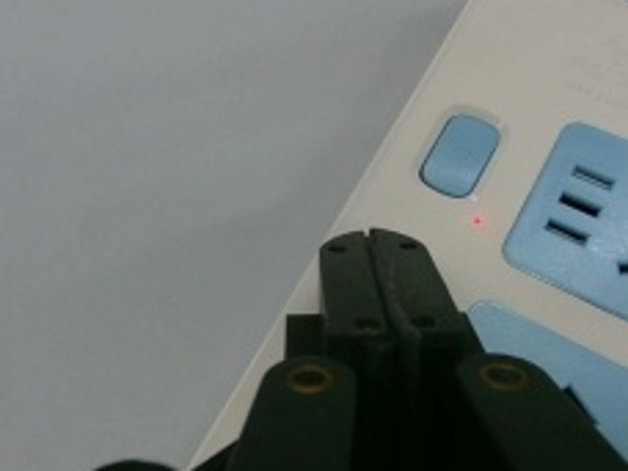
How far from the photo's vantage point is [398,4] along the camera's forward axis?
0.173m

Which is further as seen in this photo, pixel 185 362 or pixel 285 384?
pixel 185 362

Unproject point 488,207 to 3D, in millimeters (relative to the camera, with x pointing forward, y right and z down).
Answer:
(115, 34, -5)

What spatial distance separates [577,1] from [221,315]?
4.26 inches

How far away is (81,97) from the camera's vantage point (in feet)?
0.582

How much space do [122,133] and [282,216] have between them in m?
0.055

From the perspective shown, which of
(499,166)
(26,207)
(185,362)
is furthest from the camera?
(26,207)

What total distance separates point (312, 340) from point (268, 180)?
8.0 centimetres

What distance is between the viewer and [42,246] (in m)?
0.161

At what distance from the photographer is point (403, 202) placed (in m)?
0.119

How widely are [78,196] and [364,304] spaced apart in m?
0.112

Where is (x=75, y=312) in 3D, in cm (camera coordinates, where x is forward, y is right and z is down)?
(15.3, -6.1, 2.0)

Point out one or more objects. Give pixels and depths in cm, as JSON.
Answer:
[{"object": "small red light", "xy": [477, 218], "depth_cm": 11.5}, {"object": "blue socket", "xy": [626, 224], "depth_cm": 11.0}, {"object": "white power strip", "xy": [621, 75], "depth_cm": 12.1}, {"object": "blue switch", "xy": [458, 155], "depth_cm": 12.0}]

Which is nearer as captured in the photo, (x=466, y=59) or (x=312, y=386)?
(x=312, y=386)

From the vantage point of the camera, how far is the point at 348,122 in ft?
0.531

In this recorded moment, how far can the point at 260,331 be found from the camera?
14.4 centimetres

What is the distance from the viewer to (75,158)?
0.170m

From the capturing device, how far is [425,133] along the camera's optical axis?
0.124m
